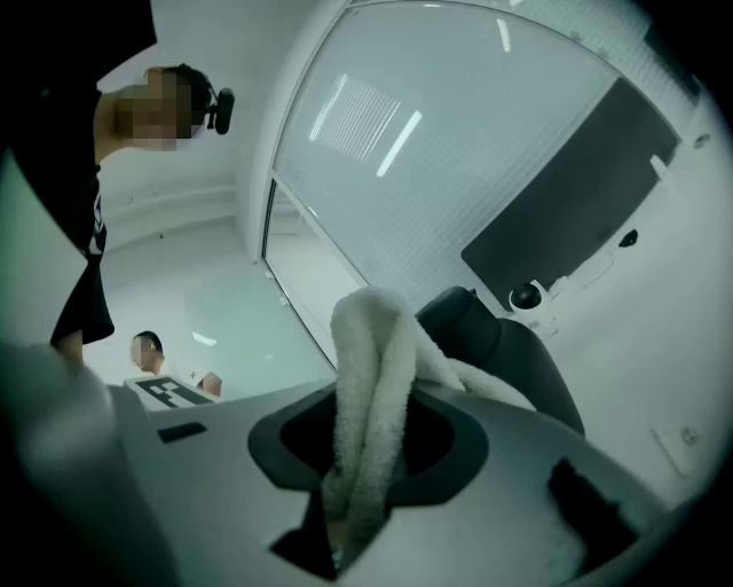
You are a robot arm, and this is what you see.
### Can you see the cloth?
Yes

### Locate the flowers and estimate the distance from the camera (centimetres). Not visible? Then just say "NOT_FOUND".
NOT_FOUND

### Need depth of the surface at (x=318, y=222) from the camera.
90.6 cm

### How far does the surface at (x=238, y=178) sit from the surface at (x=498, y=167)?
255.8 cm

